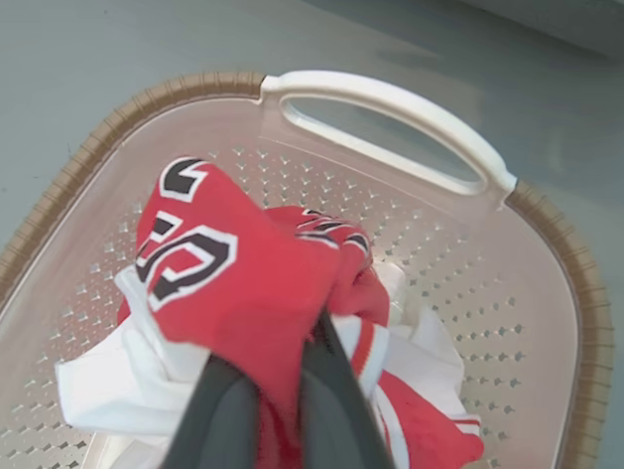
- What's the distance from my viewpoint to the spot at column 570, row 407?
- Approximately 8.0 inches
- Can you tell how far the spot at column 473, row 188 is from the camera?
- Approximately 8.6 inches
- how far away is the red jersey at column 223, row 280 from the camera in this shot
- Approximately 3.5 inches
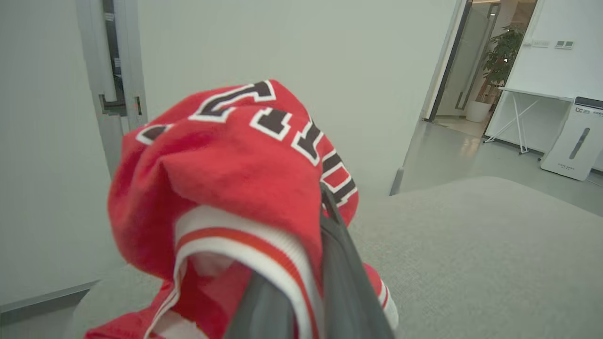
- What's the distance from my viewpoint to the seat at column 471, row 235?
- Approximately 15.0 inches
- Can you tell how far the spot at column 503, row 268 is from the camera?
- Approximately 12.4 inches
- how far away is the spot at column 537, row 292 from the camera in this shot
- Approximately 11.1 inches
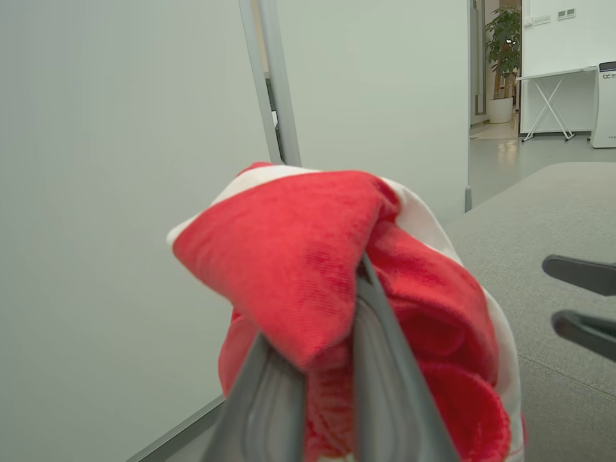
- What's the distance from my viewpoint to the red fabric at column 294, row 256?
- Approximately 2.7 inches
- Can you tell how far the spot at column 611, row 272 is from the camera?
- Approximately 5.1 inches
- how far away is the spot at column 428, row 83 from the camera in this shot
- Approximately 41.2 inches
